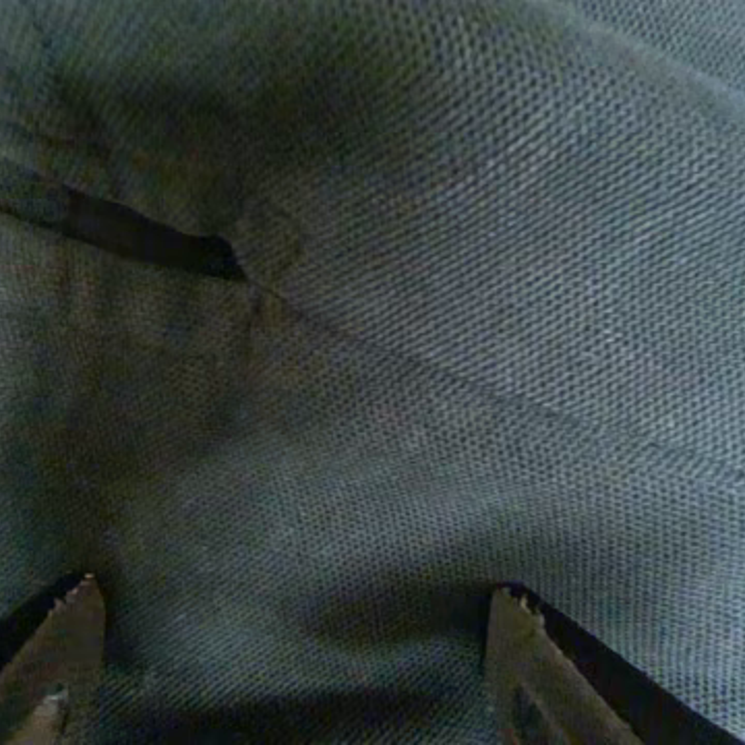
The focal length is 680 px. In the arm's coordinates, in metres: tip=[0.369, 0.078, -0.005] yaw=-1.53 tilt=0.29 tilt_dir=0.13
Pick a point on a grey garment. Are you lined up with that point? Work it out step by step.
Grey garment: pixel (568, 373)
Going straight down, the gripper lands at: (294, 608)
Error right in the image ≈ 0.035 m
Error up in the image ≈ 0.035 m
Image right, in the arm's axes = (cos(yaw), sin(yaw)) = (cos(-1.53), sin(-1.53)) = (0.041, -0.999)
Image up, in the arm's axes = (-sin(yaw), cos(yaw)) = (0.999, 0.041)
Move = error right × image right + error up × image up = 0.035 × (0.041, -0.999) + 0.035 × (0.999, 0.041) = (0.036, -0.034) m
Target = tip + move = (0.369, 0.078) + (0.036, -0.034) = (0.405, 0.044) m
Distance to move = √(0.036² + (-0.034)²) = 0.050 m
Lined up (within 0.02 m)? 0.050 ≥ 0.02, so no
